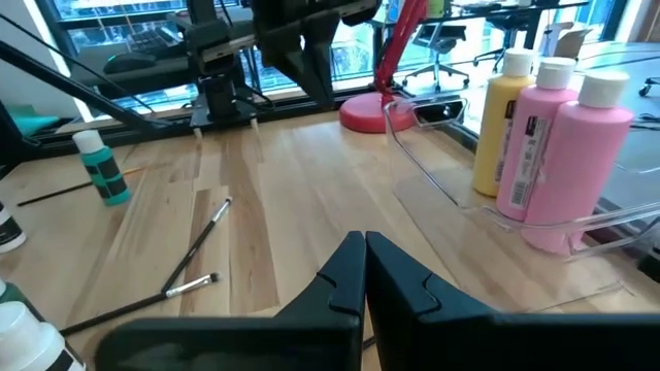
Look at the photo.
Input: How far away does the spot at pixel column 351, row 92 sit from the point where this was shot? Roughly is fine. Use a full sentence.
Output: The z-distance from the camera to the spot at pixel column 351, row 92 is 30 inches.
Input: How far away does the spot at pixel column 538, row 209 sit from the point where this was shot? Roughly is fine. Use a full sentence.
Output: The z-distance from the camera to the spot at pixel column 538, row 209 is 12 inches.
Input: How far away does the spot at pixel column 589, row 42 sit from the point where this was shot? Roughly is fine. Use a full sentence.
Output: The z-distance from the camera to the spot at pixel column 589, row 42 is 173 inches.
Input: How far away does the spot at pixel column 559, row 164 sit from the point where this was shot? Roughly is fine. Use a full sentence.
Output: The z-distance from the camera to the spot at pixel column 559, row 164 is 11 inches.
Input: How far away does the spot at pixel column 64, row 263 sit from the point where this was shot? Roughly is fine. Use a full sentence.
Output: The z-distance from the camera to the spot at pixel column 64, row 263 is 14 inches.
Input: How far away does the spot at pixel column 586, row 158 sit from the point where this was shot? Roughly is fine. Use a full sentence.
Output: The z-distance from the camera to the spot at pixel column 586, row 158 is 10 inches.
